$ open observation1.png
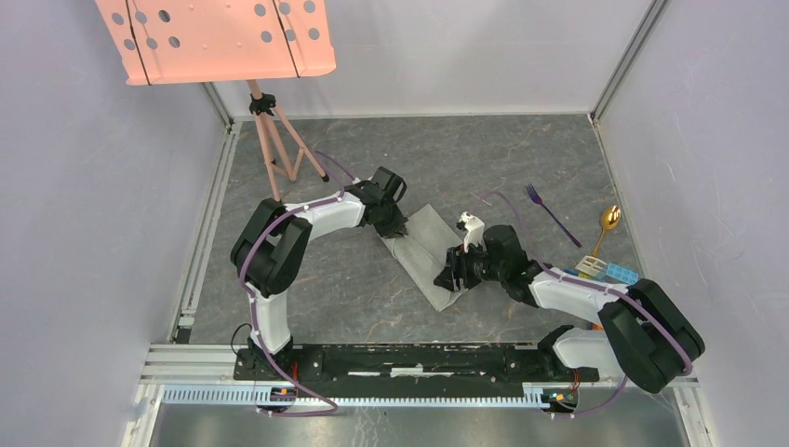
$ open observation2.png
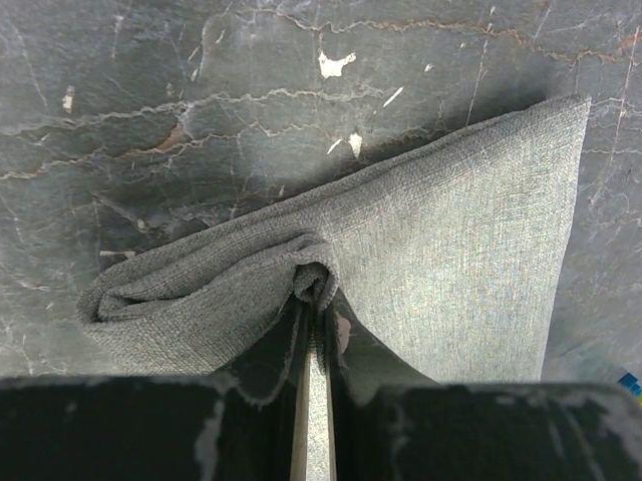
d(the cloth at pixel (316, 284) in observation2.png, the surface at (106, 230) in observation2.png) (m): 0.060
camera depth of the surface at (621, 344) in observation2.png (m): 0.351
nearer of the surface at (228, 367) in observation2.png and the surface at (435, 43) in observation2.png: surface at (228, 367) in observation2.png
